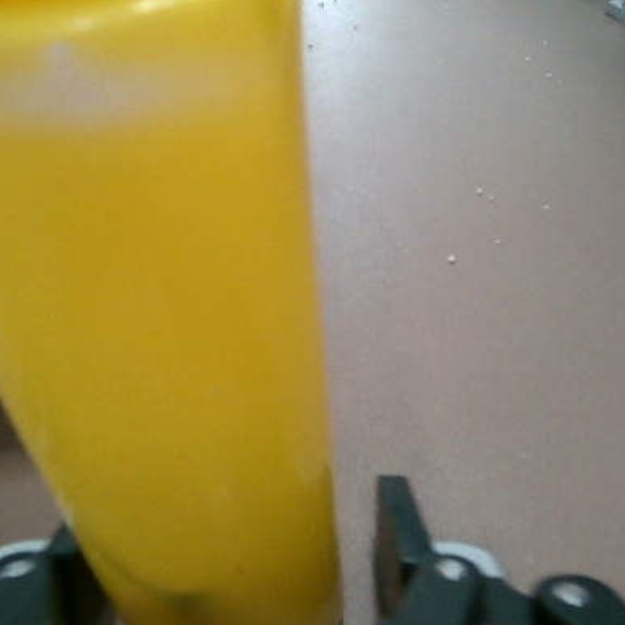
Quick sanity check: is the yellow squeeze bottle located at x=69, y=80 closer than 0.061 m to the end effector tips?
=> No.
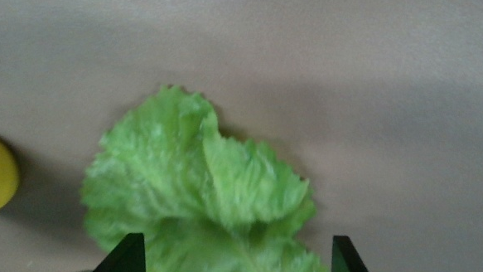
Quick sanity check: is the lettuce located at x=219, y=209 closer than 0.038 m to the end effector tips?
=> Yes.
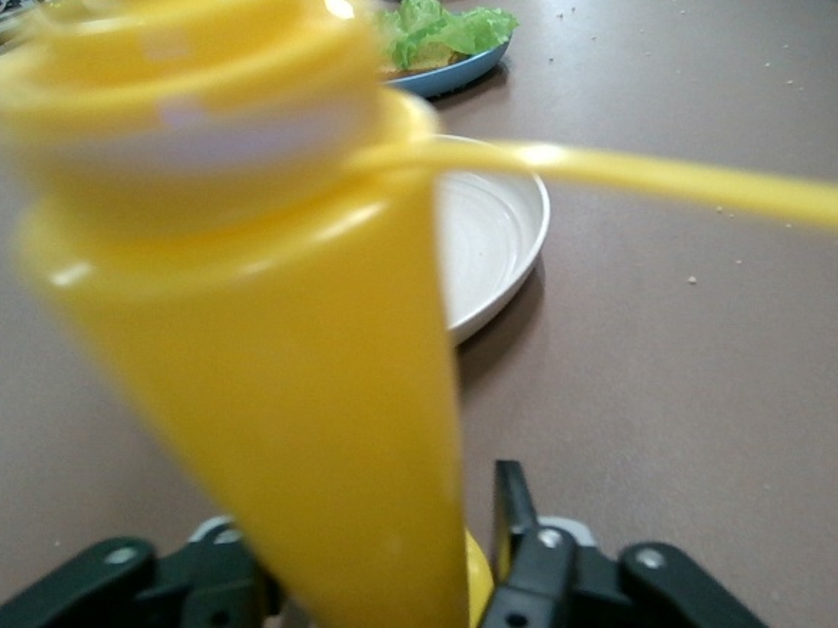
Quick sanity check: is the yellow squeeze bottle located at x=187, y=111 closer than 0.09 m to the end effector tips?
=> No.
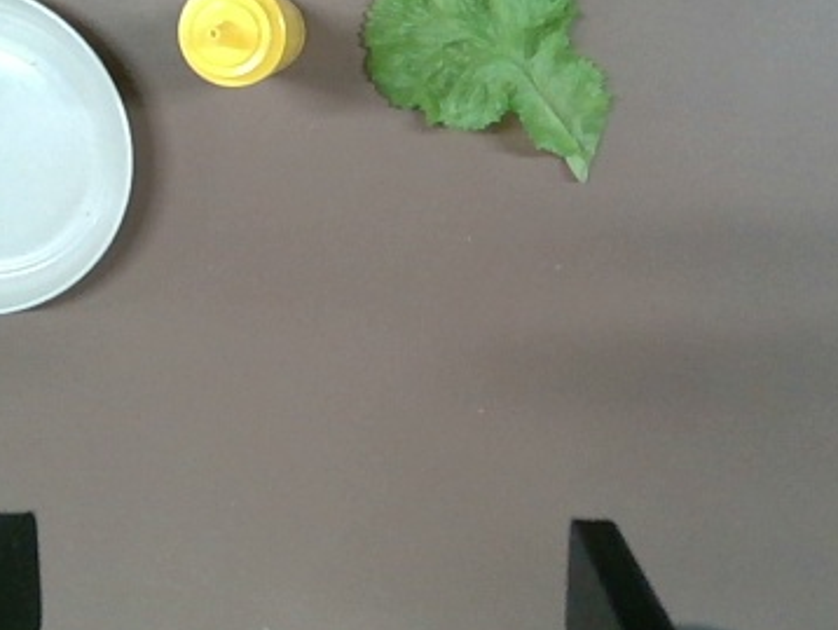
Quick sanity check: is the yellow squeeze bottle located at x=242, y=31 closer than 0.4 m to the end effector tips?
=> Yes.
